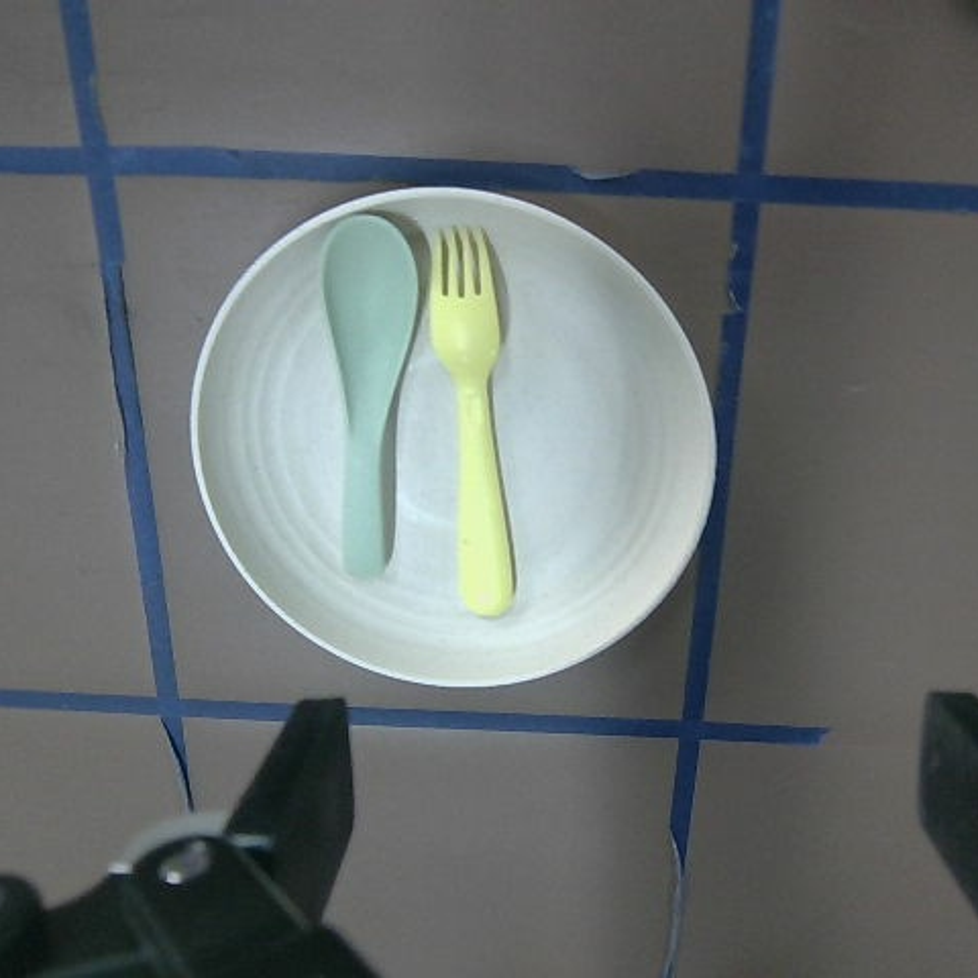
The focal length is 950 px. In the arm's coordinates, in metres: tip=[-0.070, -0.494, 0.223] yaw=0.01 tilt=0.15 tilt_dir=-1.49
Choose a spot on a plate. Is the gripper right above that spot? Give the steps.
Plate: pixel (600, 388)
Going straight down, the gripper lands at: (599, 380)
Error right in the picture ~ 0.000 m
Error up in the picture ~ -0.003 m
Picture right, in the arm's axes = (cos(yaw), sin(yaw)) = (cos(0.01), sin(0.01)) = (1.000, 0.010)
Picture up, in the arm's axes = (-sin(yaw), cos(yaw)) = (-0.010, 1.000)
Move = error right * picture right + error up * picture up = 0.000 * (1.000, 0.010) + (-0.003) * (-0.010, 1.000) = (0.000, -0.003) m
New position = tip + move = (-0.070, -0.494) + (0.000, -0.003) = (-0.070, -0.497) m
Length of the move = sqrt(0.000**2 + (-0.003)**2) = 0.003 m
Lined up (within 0.02 m)? 0.003 < 0.02, so yes
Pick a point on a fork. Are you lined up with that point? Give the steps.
Fork: pixel (463, 324)
Going straight down, the gripper lands at: (599, 380)
Error right in the picture ~ -0.051 m
Error up in the picture ~ 0.026 m
Picture right, in the arm's axes = (cos(yaw), sin(yaw)) = (cos(0.01), sin(0.01)) = (1.000, 0.010)
Picture up, in the arm's axes = (-sin(yaw), cos(yaw)) = (-0.010, 1.000)
Move = error right * picture right + error up * picture up = -0.051 * (1.000, 0.010) + 0.026 * (-0.010, 1.000) = (-0.051, 0.025) m
New position = tip + move = (-0.070, -0.494) + (-0.051, 0.025) = (-0.121, -0.469) m
Length of the move = sqrt((-0.051)**2 + 0.025**2) = 0.057 m
Lined up (within 0.02 m)? 0.057 >= 0.02, so no
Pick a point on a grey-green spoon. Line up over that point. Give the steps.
Grey-green spoon: pixel (369, 265)
Going straight down, the gripper lands at: (599, 380)
Error right in the picture ~ -0.084 m
Error up in the picture ~ 0.048 m
Picture right, in the arm's axes = (cos(yaw), sin(yaw)) = (cos(0.01), sin(0.01)) = (1.000, 0.010)
Picture up, in the arm's axes = (-sin(yaw), cos(yaw)) = (-0.010, 1.000)
Move = error right * picture right + error up * picture up = -0.084 * (1.000, 0.010) + 0.048 * (-0.010, 1.000) = (-0.084, 0.047) m
New position = tip + move = (-0.070, -0.494) + (-0.084, 0.047) = (-0.154, -0.447) m
Length of the move = sqrt((-0.084)**2 + 0.047**2) = 0.096 m
Already lined up (within 0.02 m)? 0.096 >= 0.02, so no
